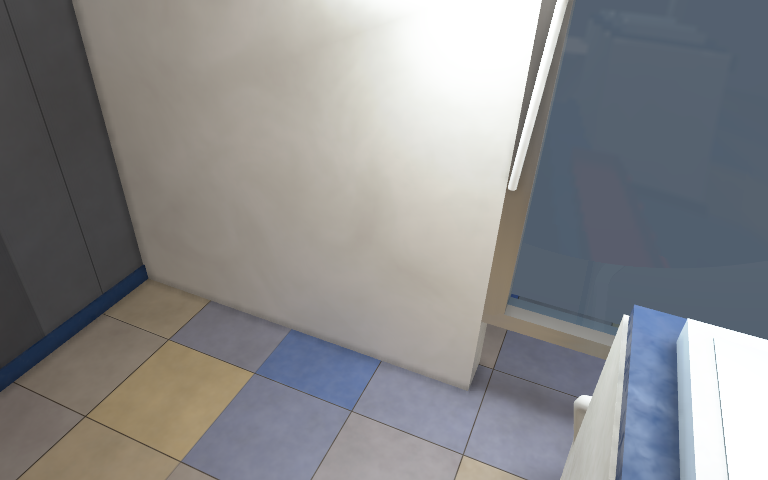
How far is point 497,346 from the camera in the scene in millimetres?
2256

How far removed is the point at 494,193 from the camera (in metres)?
1.580

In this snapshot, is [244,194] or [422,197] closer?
[422,197]

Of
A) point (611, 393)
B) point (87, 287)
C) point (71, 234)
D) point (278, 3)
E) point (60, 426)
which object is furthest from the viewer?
point (87, 287)

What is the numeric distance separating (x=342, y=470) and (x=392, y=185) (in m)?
0.944

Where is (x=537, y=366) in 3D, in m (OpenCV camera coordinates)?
(0.619, 0.510, 2.172)

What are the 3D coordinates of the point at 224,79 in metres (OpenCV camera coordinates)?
(-0.522, -0.525, 1.763)

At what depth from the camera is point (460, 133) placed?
1.527m

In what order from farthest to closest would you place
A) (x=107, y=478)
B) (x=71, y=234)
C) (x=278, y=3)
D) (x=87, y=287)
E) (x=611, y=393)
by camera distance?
(x=87, y=287) > (x=71, y=234) > (x=107, y=478) > (x=278, y=3) > (x=611, y=393)

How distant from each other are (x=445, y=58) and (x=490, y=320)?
878 mm

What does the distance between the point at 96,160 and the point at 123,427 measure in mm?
1017

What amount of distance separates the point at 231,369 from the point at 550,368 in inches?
49.82

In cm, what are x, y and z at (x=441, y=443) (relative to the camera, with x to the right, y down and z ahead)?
(19.9, 70.3, 186.2)

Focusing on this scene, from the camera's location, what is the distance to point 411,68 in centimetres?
148.7

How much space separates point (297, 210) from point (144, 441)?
3.086 feet

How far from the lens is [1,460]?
175.0 centimetres

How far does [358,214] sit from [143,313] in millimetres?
1161

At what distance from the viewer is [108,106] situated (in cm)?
204.9

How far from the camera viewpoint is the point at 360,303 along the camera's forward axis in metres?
2.046

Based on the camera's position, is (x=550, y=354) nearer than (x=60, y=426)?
No

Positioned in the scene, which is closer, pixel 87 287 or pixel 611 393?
pixel 611 393

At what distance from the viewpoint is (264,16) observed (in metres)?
1.587

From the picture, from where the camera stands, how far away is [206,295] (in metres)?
2.421
